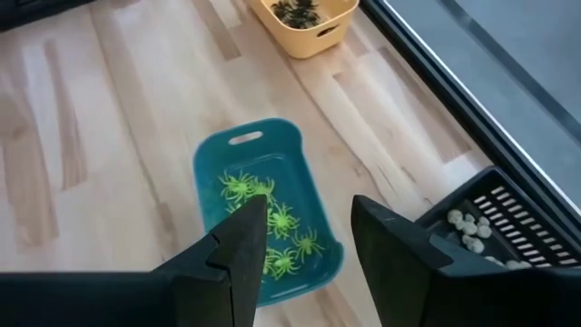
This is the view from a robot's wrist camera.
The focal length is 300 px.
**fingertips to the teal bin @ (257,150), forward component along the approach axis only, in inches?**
Around 8.0 in forward.

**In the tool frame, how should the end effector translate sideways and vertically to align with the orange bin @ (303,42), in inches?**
Go 0.3 in right and 2.6 in up.

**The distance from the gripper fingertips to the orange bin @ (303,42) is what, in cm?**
Around 29.0 cm to the orange bin @ (303,42).

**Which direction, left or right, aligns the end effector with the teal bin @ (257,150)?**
For the teal bin @ (257,150), it's left.

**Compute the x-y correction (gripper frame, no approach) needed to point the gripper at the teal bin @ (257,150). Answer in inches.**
Move 1.7 in left and 1.6 in down.

